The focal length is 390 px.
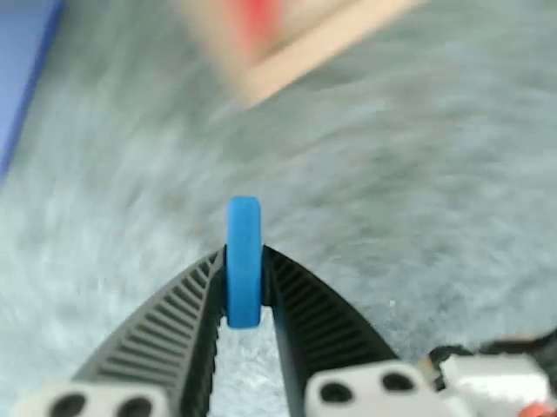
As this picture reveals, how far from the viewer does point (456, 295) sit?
0.666 ft

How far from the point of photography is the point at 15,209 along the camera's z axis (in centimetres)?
15.7

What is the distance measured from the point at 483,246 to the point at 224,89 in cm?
13.9

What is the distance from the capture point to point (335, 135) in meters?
0.148

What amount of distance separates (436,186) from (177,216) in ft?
0.354

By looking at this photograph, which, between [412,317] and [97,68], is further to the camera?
[412,317]

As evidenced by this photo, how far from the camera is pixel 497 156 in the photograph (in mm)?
161

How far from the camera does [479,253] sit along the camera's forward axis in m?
0.188

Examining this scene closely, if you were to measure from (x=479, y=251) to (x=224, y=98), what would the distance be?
0.138 m

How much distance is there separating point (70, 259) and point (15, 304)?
4.5 centimetres

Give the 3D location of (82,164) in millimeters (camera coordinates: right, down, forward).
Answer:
(-69, -15, 148)

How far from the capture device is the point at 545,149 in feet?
0.534

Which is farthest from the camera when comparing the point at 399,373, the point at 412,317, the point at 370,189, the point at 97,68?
the point at 412,317

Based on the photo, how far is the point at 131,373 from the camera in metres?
0.077

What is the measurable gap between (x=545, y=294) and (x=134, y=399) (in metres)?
0.223

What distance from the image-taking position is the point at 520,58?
14.1cm

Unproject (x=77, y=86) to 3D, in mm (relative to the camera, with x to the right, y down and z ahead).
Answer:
(-64, -39, 132)

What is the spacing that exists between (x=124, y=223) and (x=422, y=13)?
0.133m

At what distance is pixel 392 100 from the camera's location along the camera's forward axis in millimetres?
143

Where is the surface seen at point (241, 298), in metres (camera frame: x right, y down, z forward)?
(-0.008, 0.026, 0.107)

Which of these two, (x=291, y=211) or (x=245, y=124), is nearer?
(x=245, y=124)

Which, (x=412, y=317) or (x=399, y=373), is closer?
(x=399, y=373)

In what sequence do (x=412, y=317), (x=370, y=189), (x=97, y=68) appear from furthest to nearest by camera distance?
(x=412, y=317)
(x=370, y=189)
(x=97, y=68)
